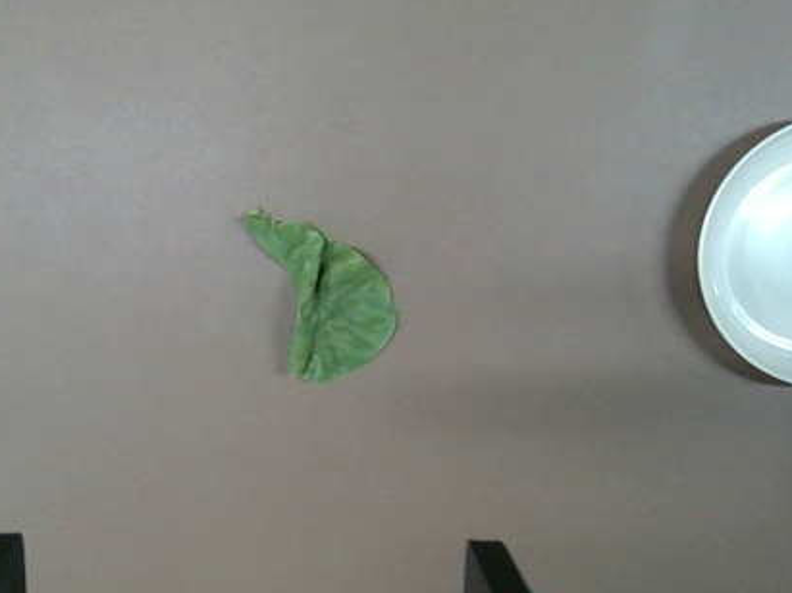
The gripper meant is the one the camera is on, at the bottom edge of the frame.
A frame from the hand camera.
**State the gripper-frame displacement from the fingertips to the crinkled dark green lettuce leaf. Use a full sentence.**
The gripper-frame move from the fingertips to the crinkled dark green lettuce leaf is 5 cm right, 2 cm up and 42 cm forward.

